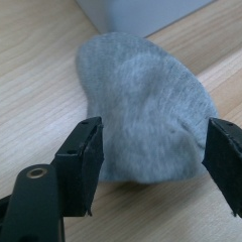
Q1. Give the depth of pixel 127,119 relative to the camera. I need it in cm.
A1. 13.5

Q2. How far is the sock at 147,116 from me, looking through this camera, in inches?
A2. 5.6

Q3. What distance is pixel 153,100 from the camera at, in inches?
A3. 5.7

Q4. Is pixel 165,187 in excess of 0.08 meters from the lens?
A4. Yep

